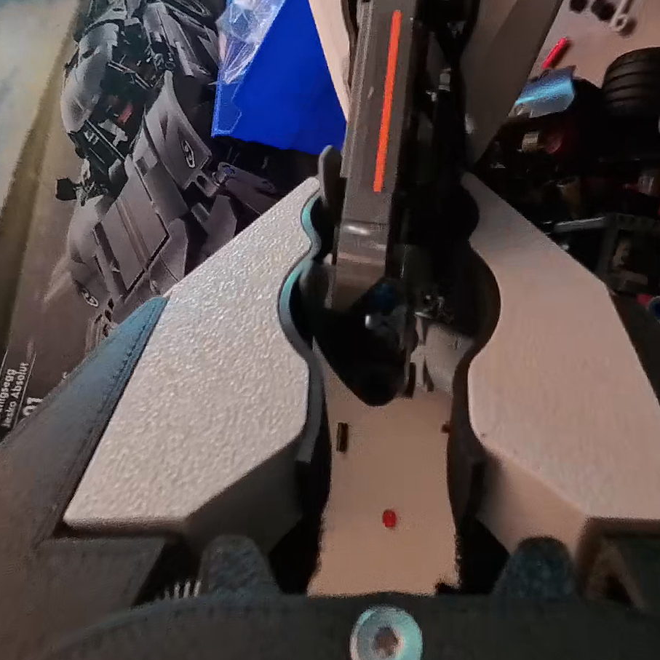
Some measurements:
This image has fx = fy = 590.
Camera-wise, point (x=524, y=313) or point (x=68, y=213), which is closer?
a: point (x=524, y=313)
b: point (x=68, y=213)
a
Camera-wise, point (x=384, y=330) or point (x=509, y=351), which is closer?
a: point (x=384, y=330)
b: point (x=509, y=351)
b
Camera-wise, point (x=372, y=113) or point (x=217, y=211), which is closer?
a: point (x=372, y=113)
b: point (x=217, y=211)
a
